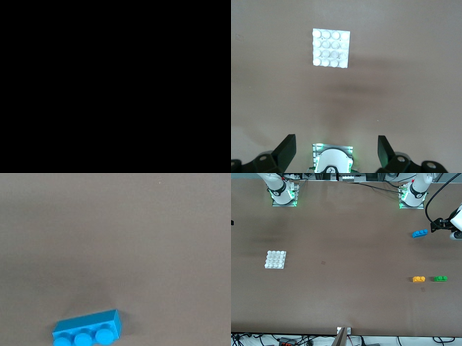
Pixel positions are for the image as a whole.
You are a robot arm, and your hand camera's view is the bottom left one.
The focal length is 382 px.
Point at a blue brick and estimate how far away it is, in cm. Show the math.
Location: (86, 331)
Edge pixels: (53, 338), (121, 325)
Span in pixels = √((121 − 53)² + (338 − 325)²) = 69 px
Physical span ≈ 10.1 cm
Distance from the camera = focal length × physical span / span in pixels = 382 × 10.1 / 69 = 55.9 cm
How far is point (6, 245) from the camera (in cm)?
57.3
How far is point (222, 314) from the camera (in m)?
0.60
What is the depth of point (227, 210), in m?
0.56
